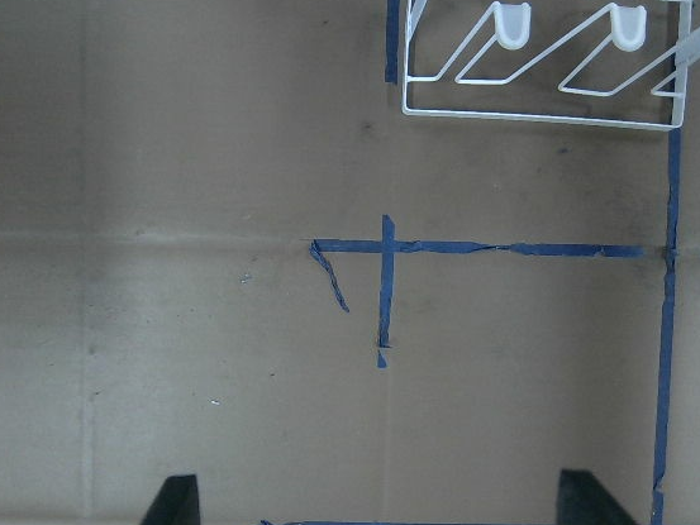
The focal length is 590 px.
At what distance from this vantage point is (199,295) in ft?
1.600

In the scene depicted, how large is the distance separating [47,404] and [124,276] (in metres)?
0.127

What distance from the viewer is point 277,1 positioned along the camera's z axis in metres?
0.484

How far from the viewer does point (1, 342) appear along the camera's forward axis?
0.482m

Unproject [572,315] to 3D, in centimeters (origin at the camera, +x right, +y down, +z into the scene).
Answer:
(18.7, 4.5, 50.1)

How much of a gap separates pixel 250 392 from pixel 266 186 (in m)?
0.174

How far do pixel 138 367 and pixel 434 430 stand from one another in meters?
0.255

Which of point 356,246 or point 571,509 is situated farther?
point 356,246

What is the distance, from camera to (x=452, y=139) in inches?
19.42

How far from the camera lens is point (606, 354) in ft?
1.652

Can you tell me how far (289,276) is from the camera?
491 millimetres

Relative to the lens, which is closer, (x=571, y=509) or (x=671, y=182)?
(x=571, y=509)

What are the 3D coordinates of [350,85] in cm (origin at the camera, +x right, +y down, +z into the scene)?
(0.0, -14.6, 48.9)

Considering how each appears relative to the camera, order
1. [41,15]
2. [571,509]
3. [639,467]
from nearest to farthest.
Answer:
[571,509] < [41,15] < [639,467]

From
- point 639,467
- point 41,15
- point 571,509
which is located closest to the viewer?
point 571,509

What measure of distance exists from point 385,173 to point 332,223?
60mm

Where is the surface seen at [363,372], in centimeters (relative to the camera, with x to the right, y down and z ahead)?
(1.2, 9.3, 49.5)

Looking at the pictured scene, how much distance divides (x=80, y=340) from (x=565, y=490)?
1.448ft

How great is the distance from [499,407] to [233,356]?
22.9 centimetres

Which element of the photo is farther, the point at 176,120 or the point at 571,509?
the point at 176,120

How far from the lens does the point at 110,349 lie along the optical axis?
1.594 feet

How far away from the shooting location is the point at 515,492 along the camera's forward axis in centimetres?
50.3

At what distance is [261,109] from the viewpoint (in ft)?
1.594
